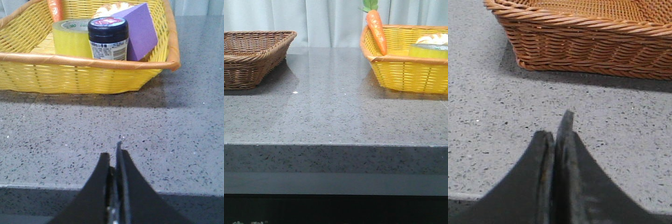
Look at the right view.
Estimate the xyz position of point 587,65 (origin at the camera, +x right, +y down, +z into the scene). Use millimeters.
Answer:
(27, -45, 314)

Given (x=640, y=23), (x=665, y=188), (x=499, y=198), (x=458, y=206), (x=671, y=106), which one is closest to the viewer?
(x=499, y=198)

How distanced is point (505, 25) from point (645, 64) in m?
0.14

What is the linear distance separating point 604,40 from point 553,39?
0.145 feet

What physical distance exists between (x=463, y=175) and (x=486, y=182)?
1.5 centimetres

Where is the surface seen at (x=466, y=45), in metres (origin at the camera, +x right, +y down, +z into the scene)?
(-0.102, -0.072, 0.353)

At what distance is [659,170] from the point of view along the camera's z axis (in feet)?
0.73

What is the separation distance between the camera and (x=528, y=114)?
259 mm

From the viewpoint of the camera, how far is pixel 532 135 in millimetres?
237

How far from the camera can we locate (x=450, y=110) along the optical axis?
0.824 ft

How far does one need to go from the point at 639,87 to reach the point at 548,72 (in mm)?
90

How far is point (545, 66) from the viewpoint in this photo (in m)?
0.32

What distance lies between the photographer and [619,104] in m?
0.29

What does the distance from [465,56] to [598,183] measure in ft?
0.92

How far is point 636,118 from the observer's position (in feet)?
0.89

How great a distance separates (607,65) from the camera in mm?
313

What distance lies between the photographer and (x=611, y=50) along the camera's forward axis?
291mm

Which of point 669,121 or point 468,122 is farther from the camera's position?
point 669,121

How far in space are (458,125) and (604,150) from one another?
0.10 metres

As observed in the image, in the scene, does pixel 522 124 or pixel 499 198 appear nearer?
pixel 499 198

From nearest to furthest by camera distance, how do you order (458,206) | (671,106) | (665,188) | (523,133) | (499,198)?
(499,198)
(458,206)
(665,188)
(523,133)
(671,106)

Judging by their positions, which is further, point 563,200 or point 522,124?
point 522,124

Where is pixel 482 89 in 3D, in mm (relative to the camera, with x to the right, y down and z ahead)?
(-66, -19, 281)
